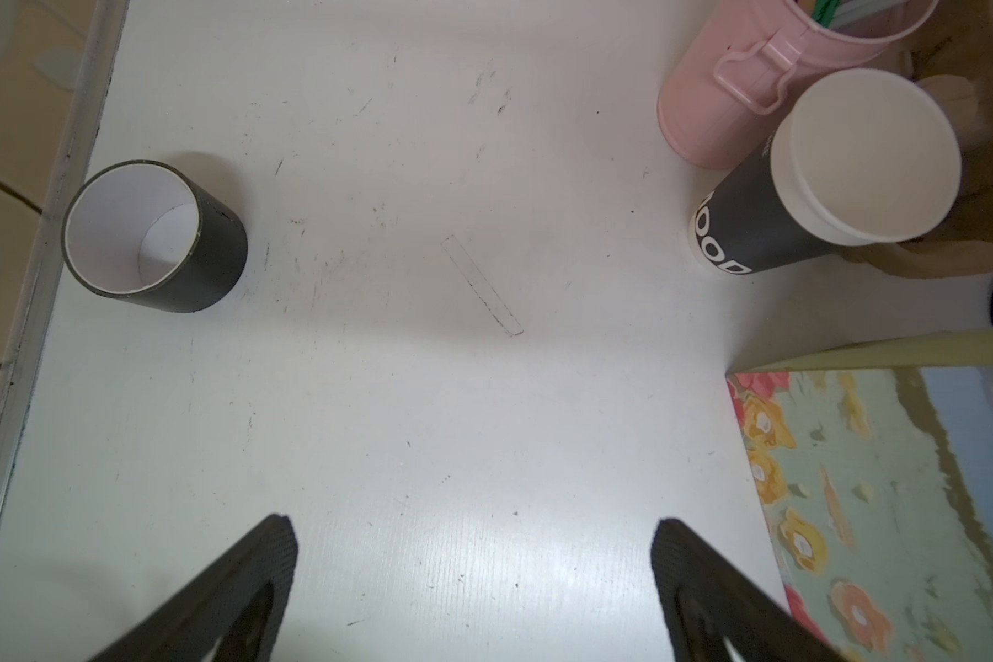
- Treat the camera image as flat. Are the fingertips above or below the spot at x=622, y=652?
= above
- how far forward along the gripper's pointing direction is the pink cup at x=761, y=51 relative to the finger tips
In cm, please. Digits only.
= 19.5
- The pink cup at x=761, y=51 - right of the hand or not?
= yes
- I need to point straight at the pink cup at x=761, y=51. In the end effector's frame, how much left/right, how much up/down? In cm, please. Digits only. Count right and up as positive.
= (16.9, 12.7)
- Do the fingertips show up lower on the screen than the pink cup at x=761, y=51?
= yes
